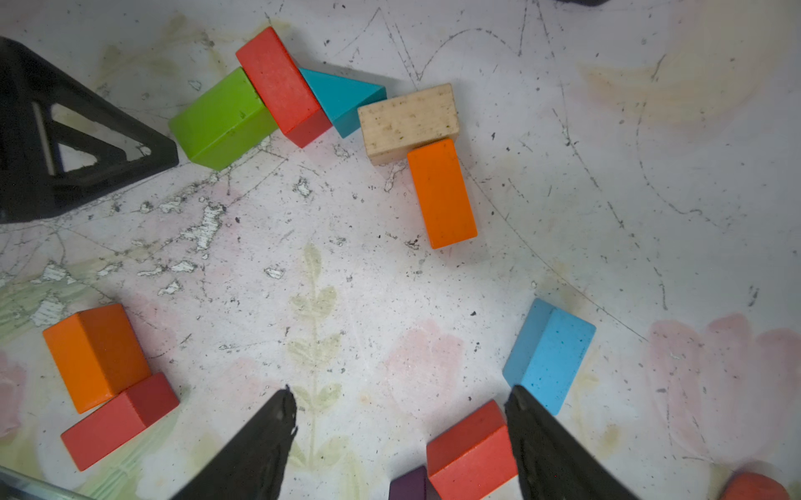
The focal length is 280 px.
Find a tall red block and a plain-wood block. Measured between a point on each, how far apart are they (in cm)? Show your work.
Tall red block: pixel (268, 65), depth ≈ 17.8 cm
Plain-wood block: pixel (413, 120), depth ≈ 17.5 cm
Offset across the image ≈ 9.8 cm
Depth offset = 17.8 − 17.5 = 0.3 cm
Total distance = √(offset across the image² + depth offset²) = √(9.8² + 0.3²) = 9.8 cm
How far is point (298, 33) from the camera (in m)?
0.21
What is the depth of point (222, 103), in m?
0.18
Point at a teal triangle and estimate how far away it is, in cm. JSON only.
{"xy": [340, 94], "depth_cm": 17.6}
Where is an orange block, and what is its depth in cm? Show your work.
Pixel: (93, 344)
Edge pixels: (78, 312), (116, 395)
Apparent span = √((116 − 78)² + (395 − 312)²) = 91 px
Physical span ≈ 5.8 cm
Distance = focal length × physical span / apparent span = 280 × 5.8 / 91 = 17.8 cm
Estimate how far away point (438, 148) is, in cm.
17.4
